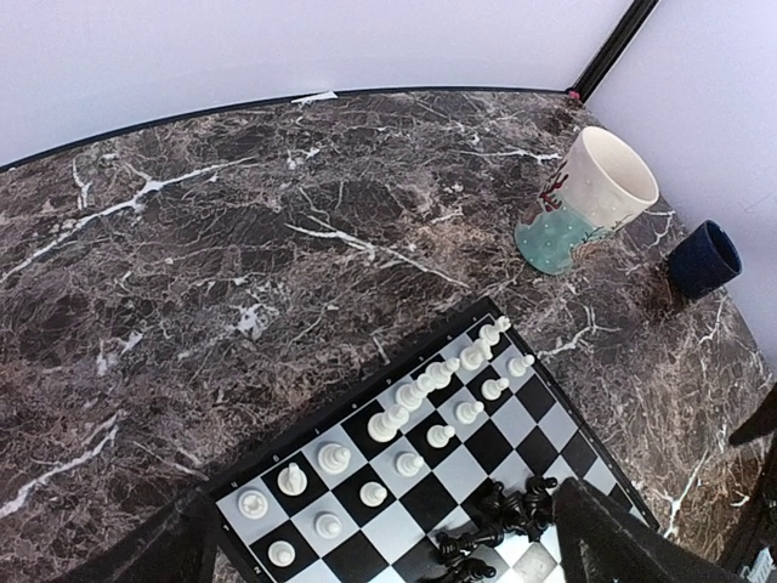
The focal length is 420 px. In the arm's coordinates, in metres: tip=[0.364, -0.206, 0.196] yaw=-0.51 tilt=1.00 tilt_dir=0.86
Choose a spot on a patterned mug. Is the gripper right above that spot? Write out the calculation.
Patterned mug: at (602, 185)
Going straight down, the gripper lands at: (306, 519)
Gap right in the picture ≈ 0.203 m
Gap up in the picture ≈ 0.228 m
Picture right, in the arm's axes = (cos(yaw), sin(yaw)) = (cos(-0.51), sin(-0.51)) = (0.873, -0.488)
Picture up, in the arm's axes = (-sin(yaw), cos(yaw)) = (0.488, 0.873)
Move = gap right * picture right + gap up * picture up = 0.203 * (0.873, -0.488) + 0.228 * (0.488, 0.873) = (0.288, 0.100) m
Target = tip + move = (0.364, -0.206) + (0.288, 0.100) = (0.652, -0.106) m
Distance to move = sqrt(0.288^2 + 0.100^2) = 0.305 m
Lined up (within 0.02 m)? 0.305 >= 0.02, so no
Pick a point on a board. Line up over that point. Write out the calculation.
Board: at (529, 431)
Going straight down, the gripper lands at: (306, 519)
Gap right in the picture ≈ 0.169 m
Gap up in the picture ≈ 0.062 m
Picture right, in the arm's axes = (cos(yaw), sin(yaw)) = (cos(-0.51), sin(-0.51)) = (0.873, -0.488)
Picture up, in the arm's axes = (-sin(yaw), cos(yaw)) = (0.488, 0.873)
Move = gap right * picture right + gap up * picture up = 0.169 * (0.873, -0.488) + 0.062 * (0.488, 0.873) = (0.178, -0.028) m
Target = tip + move = (0.364, -0.206) + (0.178, -0.028) = (0.542, -0.234) m
Distance to move = sqrt(0.178^2 + (-0.028)^2) = 0.180 m
Lined up before the move (within 0.02 m)? 0.180 >= 0.02, so no
